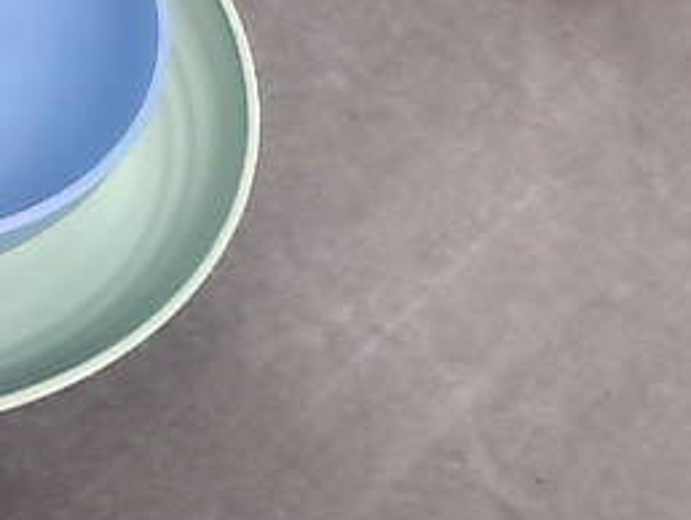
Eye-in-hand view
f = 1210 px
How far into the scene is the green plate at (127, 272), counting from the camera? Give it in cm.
30.8 centimetres
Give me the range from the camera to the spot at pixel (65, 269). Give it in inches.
12.0 inches
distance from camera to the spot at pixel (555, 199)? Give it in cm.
40.8 centimetres
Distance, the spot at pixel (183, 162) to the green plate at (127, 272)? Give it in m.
0.035 metres
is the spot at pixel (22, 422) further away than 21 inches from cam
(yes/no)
no
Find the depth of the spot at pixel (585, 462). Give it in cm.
36.6 centimetres
